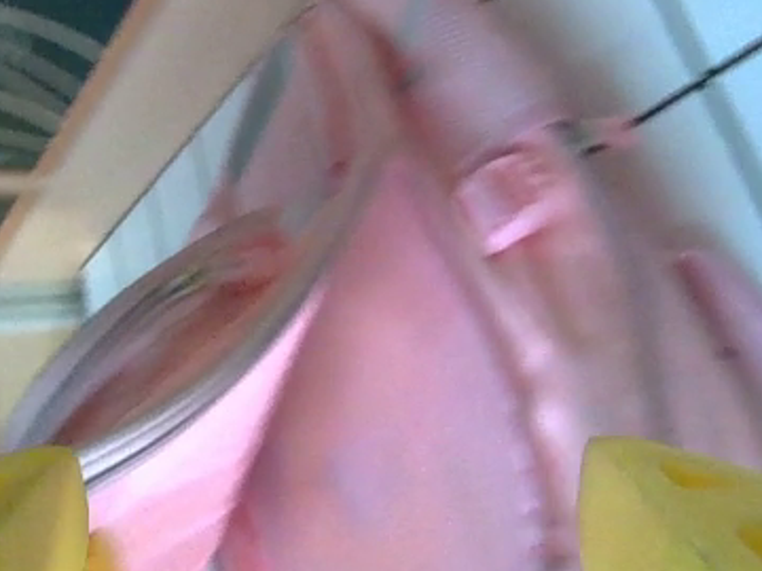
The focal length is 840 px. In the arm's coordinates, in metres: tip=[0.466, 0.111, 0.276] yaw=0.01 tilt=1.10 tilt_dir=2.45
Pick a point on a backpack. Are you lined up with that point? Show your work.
Backpack: at (413, 447)
Going straight down, the gripper lands: right of the image
Error right in the image ≈ -0.210 m
Error up in the image ≈ -0.042 m
Image right, in the arm's axes = (cos(yaw), sin(yaw)) = (cos(0.01), sin(0.01)) = (1.000, 0.010)
Image up, in the arm's axes = (-sin(yaw), cos(yaw)) = (-0.010, 1.000)
Move = error right × image right + error up × image up = -0.210 × (1.000, 0.010) + (-0.042) × (-0.010, 1.000) = (-0.210, -0.044) m
New position = tip + move = (0.466, 0.111) + (-0.210, -0.044) = (0.256, 0.067) m
Length of the move = √((-0.210)² + (-0.044)²) = 0.215 m
Lined up (within 0.02 m)? 0.215 ≥ 0.02, so no
